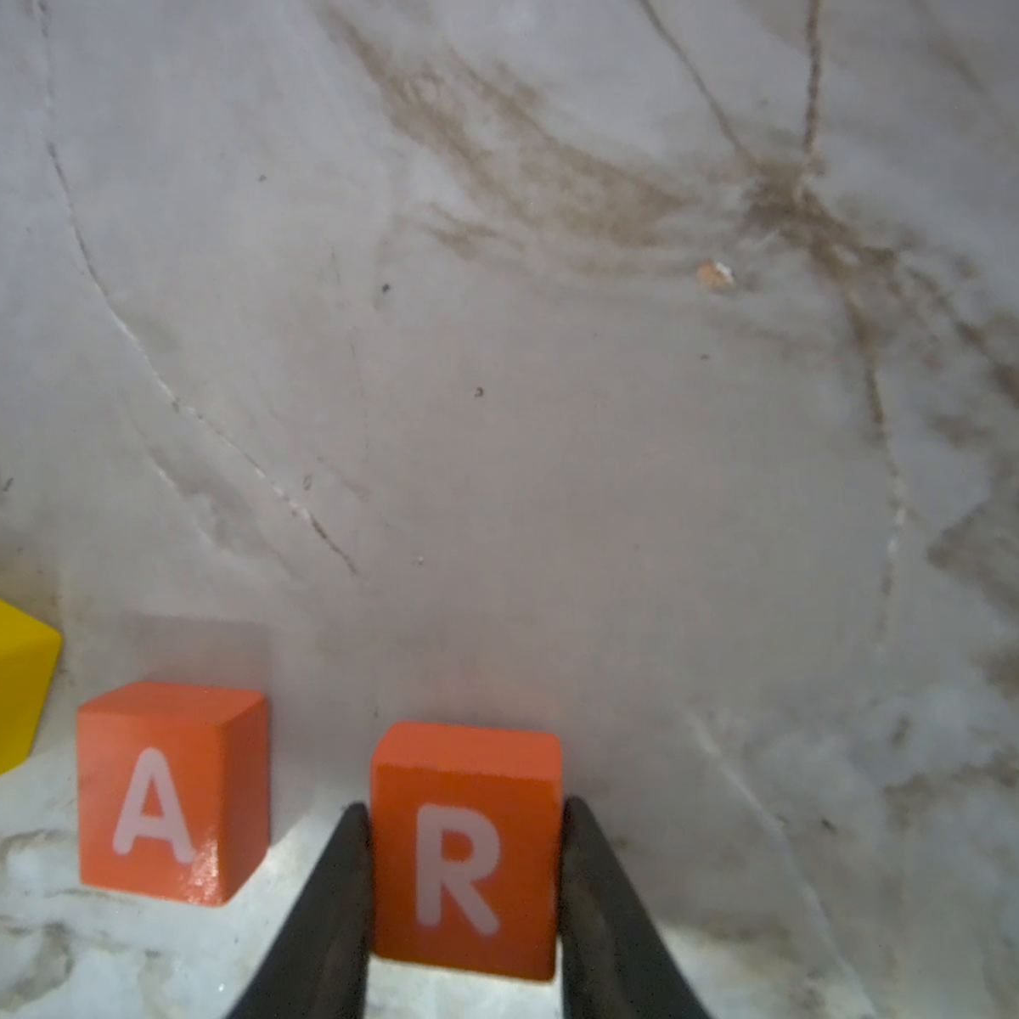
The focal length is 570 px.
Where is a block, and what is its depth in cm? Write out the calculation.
Position in the image: (464, 787)
Edges: (373, 846), (559, 855)
Size in pixels = √((559 - 373)² + (855 - 846)²) = 186 px
Actual size ≈ 2.8 cm
Distance from the camera = focal length · actual size / size in pixels = 570 · 2.8 / 186 = 8.6 cm
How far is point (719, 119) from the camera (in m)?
0.091
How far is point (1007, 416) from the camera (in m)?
0.086
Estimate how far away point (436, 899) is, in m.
0.085
